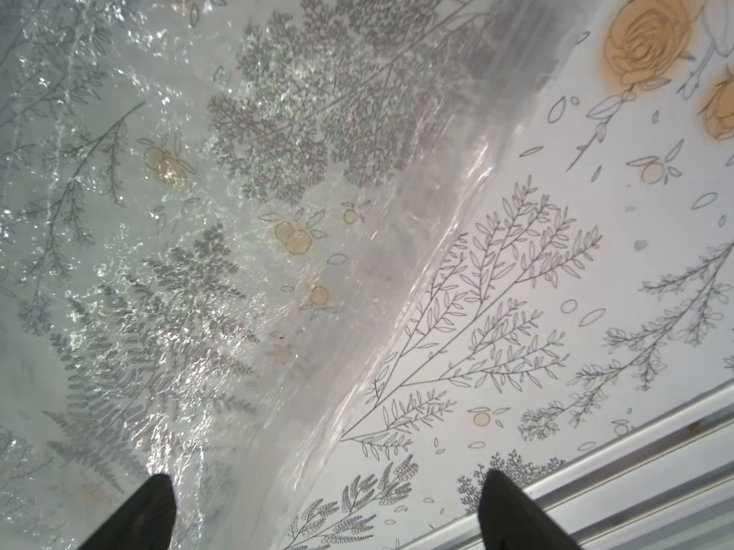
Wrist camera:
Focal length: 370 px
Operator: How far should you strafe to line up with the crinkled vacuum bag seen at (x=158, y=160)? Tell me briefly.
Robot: 6.6 centimetres to the left.
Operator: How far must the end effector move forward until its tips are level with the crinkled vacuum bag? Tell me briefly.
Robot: 9.4 centimetres ahead.
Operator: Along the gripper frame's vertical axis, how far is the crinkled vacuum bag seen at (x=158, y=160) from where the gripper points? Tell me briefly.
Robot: It's 6.0 centimetres up.
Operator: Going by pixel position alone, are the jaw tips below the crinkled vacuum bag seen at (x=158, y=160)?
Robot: Yes.
